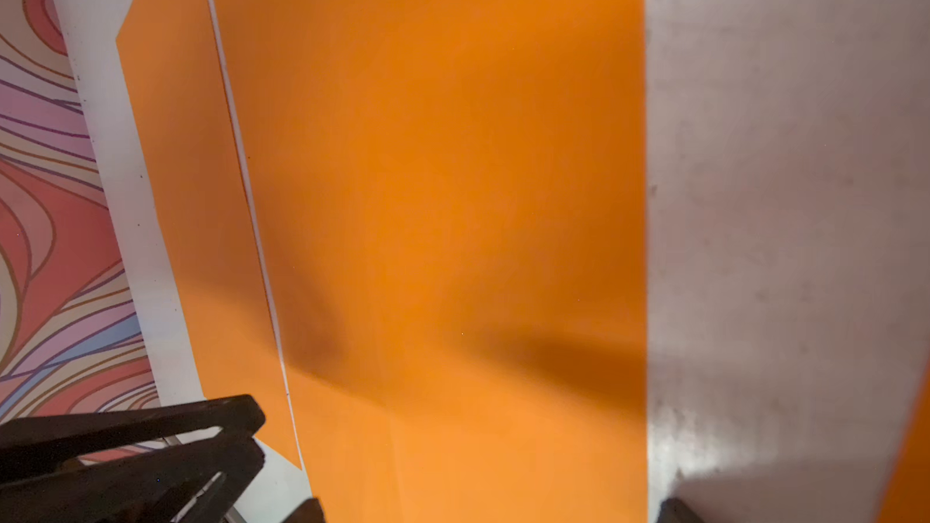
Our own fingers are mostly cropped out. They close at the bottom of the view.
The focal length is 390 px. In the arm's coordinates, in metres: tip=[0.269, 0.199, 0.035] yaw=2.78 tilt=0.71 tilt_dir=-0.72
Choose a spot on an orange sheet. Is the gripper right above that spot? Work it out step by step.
Orange sheet: at (437, 78)
Spot straight below the gripper: (563, 460)
Offset right in the picture ~ -0.042 m
Offset up in the picture ~ 0.104 m
Picture right, in the arm's axes = (cos(yaw), sin(yaw)) = (cos(2.78), sin(2.78)) = (-0.935, 0.354)
Picture up, in the arm's axes = (-sin(yaw), cos(yaw)) = (-0.354, -0.935)
Move = offset right * picture right + offset up * picture up = -0.042 * (-0.935, 0.354) + 0.104 * (-0.354, -0.935) = (0.002, -0.112) m
Target = tip + move = (0.269, 0.199) + (0.002, -0.112) = (0.271, 0.087) m
Length of the move = sqrt(0.002**2 + (-0.112)**2) = 0.112 m
Lined up (within 0.02 m)? 0.112 >= 0.02, so no
